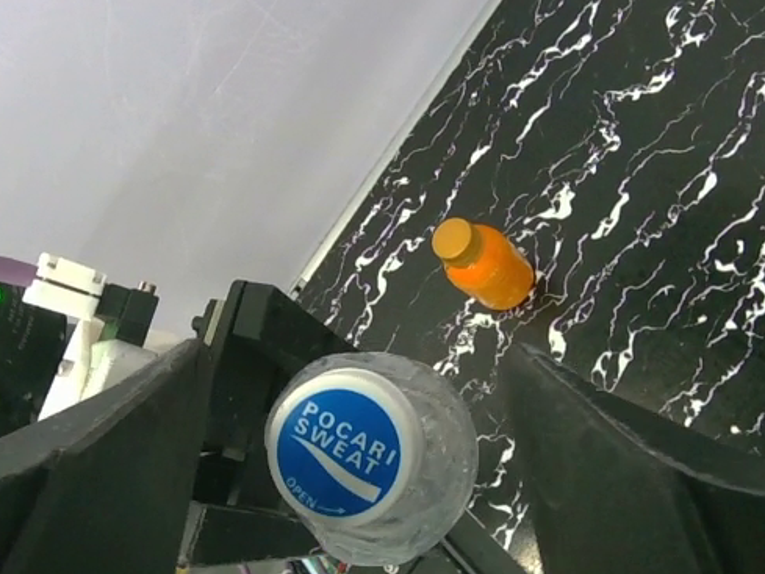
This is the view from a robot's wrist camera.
[request] Supposing the image were spun a quarter turn four times, would the cap near (343, 437) lie to the left or right of the orange-coloured bottle near (482, 261)?
[reply] Left.
[request] Which of the orange-coloured bottle near (482, 261) or the cap near (343, 437) has the larger y coordinate if y increases downward in the image?
[reply] The cap.
[request] If the cap near (343, 437) were turned to face away from the orange-coloured bottle near (482, 261), which way would it face in the image, left or right?
[reply] Left.
[request] If a depth cutoff kept only the closer of the cap near (343, 437) and the orange-coloured bottle near (482, 261), would the cap near (343, 437) be cut out?
[reply] No.
[request] If a torch held at the camera lights two identical objects, which ends up lit more strongly, the cap near (343, 437) or the orange-coloured bottle near (482, 261)?
[reply] The cap.
